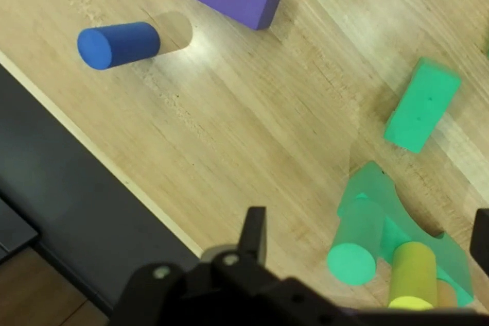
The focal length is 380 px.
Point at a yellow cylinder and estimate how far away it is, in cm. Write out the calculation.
Pixel: (414, 273)
Opposite edges: (392, 274), (437, 278)
Size in the image = √((437 - 392)² + (278 - 274)²) = 45 px
Real size ≈ 3.7 cm
Depth = focal length × real size / size in the image = 380 × 3.7 / 45 = 31.2 cm
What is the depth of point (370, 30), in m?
0.352
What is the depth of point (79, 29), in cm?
44.3
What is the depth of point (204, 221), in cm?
51.9
